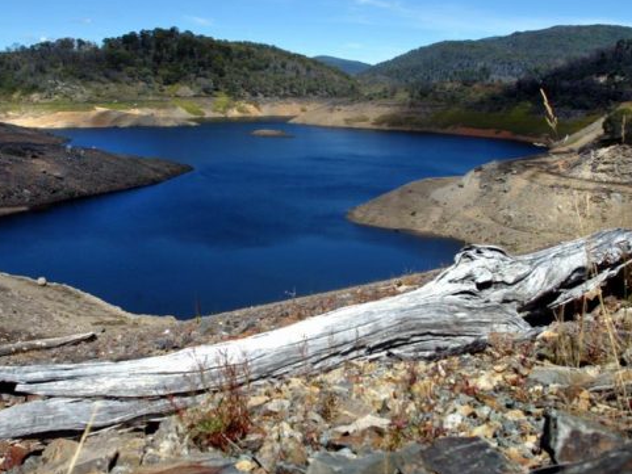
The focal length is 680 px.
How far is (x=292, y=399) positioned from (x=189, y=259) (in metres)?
29.4

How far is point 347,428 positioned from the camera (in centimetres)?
371

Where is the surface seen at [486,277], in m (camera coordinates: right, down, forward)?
(1.43, 0.35, 5.95)

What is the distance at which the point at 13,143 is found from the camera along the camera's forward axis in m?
61.1

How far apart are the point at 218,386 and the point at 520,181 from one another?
38.4 metres

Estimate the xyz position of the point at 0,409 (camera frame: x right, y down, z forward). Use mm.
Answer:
(-2396, 1311, 4982)

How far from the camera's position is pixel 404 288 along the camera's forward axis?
9.42m

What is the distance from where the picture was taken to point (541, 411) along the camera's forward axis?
3611 mm

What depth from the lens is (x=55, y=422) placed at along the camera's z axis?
170 inches

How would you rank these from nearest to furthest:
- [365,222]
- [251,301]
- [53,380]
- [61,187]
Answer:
1. [53,380]
2. [251,301]
3. [365,222]
4. [61,187]

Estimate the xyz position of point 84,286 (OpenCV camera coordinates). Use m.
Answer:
(-9.85, 2.13, 28.30)

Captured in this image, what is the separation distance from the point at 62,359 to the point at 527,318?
805 centimetres

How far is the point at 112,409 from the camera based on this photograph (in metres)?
4.43

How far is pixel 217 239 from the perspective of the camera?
123ft

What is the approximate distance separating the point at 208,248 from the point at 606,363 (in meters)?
32.1

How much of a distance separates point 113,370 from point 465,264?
3.20 m

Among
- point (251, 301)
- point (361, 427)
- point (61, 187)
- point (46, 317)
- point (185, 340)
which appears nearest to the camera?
point (361, 427)

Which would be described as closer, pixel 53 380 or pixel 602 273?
pixel 53 380

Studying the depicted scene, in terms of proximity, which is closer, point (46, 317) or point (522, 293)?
point (522, 293)

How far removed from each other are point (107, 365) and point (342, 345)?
1.74 meters

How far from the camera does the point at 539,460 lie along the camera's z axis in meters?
3.05

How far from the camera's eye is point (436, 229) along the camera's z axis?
40683mm
